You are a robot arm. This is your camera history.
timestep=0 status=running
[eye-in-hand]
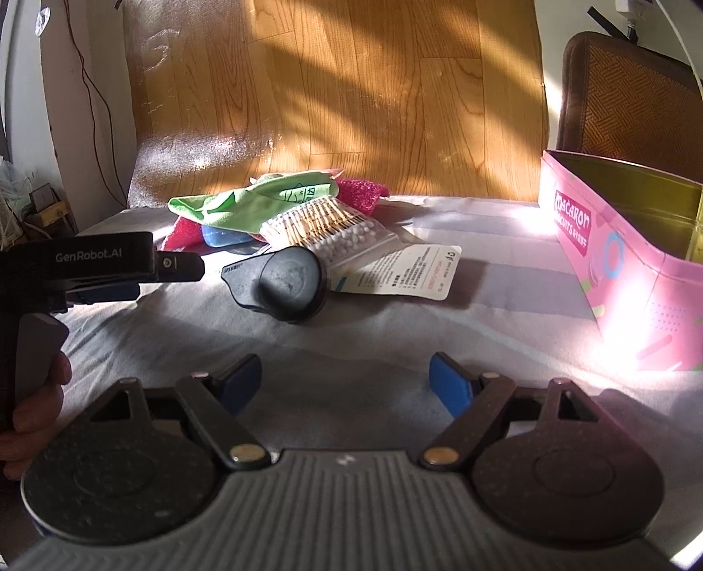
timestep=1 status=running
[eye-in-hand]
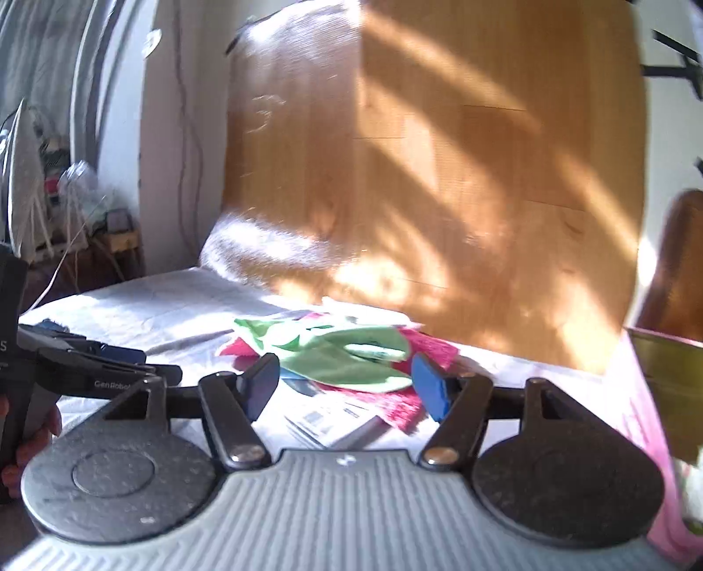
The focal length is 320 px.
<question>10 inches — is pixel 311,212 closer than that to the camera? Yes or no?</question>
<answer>no</answer>
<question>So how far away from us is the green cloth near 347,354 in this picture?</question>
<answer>11.2 inches</answer>
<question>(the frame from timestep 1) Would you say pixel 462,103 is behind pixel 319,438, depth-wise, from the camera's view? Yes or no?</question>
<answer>yes</answer>
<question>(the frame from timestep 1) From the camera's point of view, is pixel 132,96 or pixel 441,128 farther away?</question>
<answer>pixel 132,96</answer>
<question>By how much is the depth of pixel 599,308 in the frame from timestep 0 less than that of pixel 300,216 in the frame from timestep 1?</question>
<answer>16.3 inches</answer>
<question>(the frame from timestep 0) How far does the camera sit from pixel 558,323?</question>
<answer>6.9 inches</answer>
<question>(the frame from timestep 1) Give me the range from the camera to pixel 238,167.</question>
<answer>25.1 inches</answer>
